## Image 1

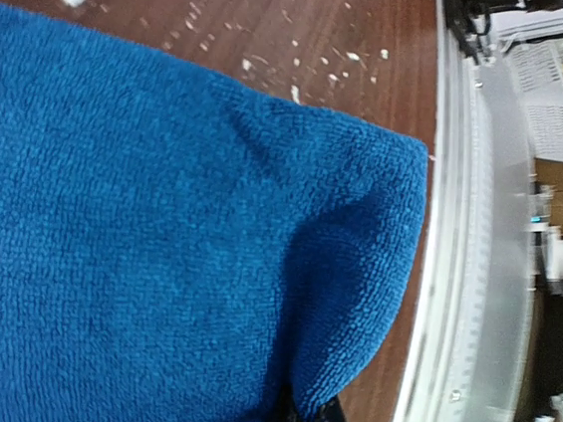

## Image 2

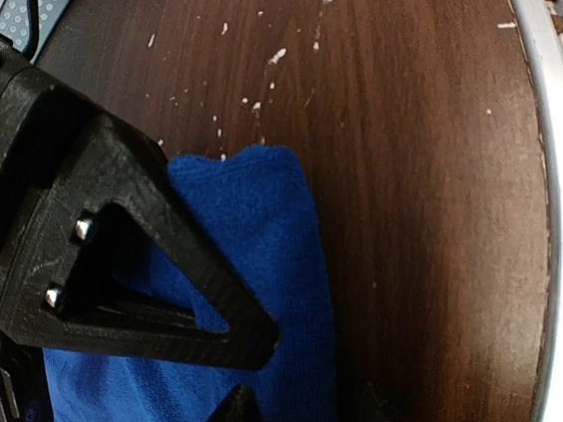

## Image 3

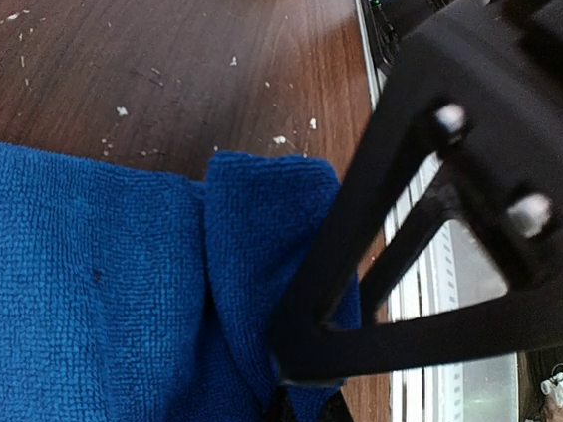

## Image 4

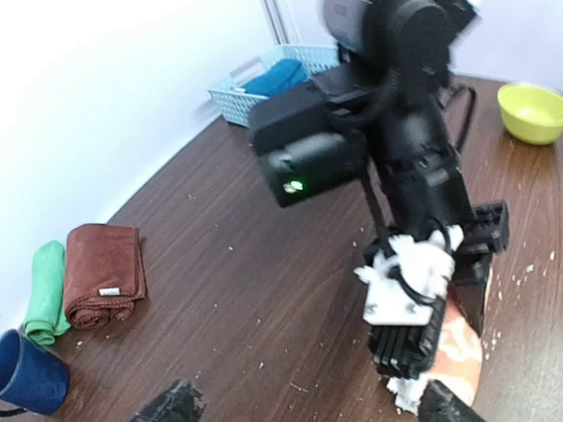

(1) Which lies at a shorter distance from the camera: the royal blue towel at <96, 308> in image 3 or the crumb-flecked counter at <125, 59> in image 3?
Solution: The royal blue towel.
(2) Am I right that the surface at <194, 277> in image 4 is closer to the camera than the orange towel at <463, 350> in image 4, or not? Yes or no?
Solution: No.
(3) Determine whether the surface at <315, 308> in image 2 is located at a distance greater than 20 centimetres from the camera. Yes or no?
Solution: No.
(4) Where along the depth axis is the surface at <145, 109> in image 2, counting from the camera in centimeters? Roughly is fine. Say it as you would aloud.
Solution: Seventeen centimetres.
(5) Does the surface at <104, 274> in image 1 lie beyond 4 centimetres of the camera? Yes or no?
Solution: Yes.
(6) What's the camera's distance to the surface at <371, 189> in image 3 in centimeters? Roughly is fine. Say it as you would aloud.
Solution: Six centimetres.
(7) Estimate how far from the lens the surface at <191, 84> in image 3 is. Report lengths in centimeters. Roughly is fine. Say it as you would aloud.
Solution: Twelve centimetres.
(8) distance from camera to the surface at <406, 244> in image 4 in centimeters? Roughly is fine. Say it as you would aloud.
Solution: Twenty centimetres.
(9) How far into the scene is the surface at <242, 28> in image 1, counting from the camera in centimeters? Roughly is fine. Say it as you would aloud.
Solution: Ten centimetres.
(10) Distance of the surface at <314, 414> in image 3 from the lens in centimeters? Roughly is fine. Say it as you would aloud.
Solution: Eight centimetres.
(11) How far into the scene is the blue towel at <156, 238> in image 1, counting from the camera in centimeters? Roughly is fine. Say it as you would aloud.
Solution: Seven centimetres.
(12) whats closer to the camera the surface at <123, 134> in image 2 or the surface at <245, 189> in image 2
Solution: The surface at <123, 134> in image 2.
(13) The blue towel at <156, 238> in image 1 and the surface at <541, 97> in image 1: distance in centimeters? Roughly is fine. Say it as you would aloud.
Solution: Seventy-five centimetres.
